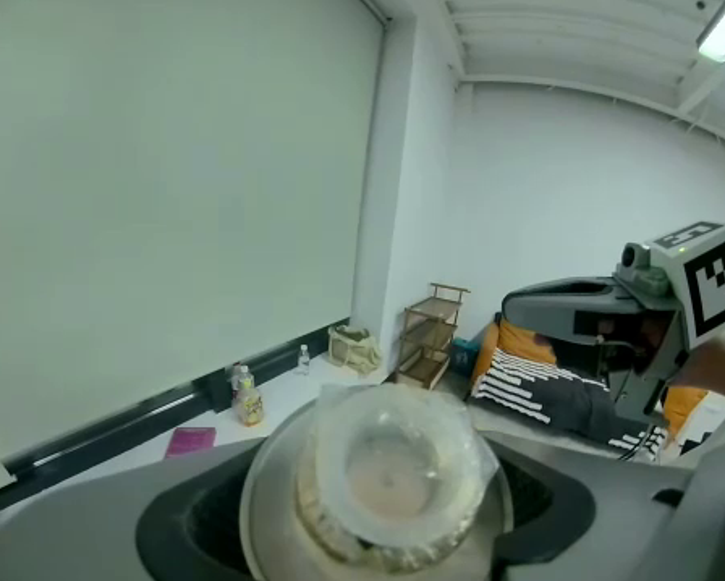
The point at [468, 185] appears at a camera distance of 2.03m.
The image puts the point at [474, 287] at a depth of 2.14m.
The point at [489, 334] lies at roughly 1.80m from the camera.
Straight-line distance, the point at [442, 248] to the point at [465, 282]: 0.38m.
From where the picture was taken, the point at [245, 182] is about 0.80m away.
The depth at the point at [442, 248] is 2.23m.
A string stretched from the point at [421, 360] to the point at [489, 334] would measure 0.72m.
